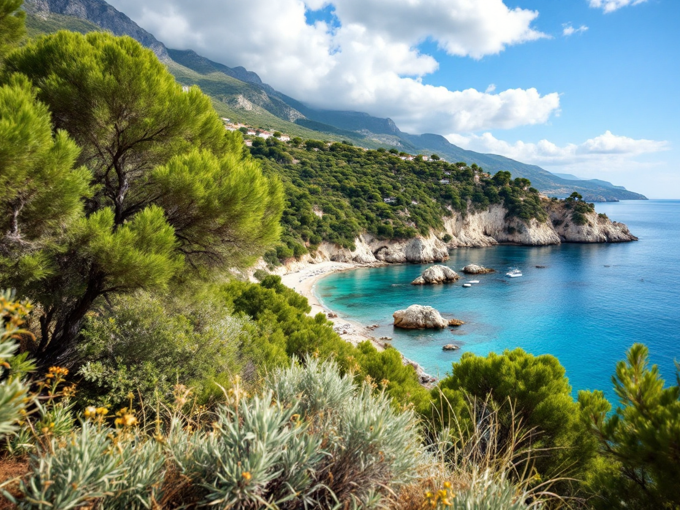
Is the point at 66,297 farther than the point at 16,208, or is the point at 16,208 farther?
the point at 66,297

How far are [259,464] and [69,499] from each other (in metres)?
0.87

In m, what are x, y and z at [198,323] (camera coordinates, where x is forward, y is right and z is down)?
(6.60, -2.77, 1.36)

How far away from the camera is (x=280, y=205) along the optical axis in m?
6.10

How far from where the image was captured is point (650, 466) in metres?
2.26

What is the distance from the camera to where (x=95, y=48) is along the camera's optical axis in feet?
15.0

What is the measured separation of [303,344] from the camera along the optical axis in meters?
8.48

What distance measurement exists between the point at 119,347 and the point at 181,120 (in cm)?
358

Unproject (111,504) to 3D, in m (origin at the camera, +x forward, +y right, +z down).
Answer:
(1.88, -1.26, 1.38)

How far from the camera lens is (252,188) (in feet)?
16.5

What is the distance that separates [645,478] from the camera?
8.35 ft

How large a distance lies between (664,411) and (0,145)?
19.0 feet

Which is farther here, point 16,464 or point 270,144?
point 270,144

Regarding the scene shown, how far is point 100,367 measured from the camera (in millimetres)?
4659

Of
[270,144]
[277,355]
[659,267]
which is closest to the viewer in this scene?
[277,355]

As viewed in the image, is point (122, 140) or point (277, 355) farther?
point (277, 355)

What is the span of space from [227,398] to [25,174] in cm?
326

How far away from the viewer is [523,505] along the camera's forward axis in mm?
2075

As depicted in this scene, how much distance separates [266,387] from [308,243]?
37116 mm

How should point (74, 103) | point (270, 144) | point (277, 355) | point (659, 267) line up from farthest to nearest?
point (270, 144) → point (659, 267) → point (277, 355) → point (74, 103)

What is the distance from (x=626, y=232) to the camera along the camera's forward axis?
5873 centimetres

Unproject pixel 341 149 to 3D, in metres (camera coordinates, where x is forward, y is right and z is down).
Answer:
(63.82, 0.38, -20.44)

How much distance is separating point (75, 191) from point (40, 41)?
8.54ft
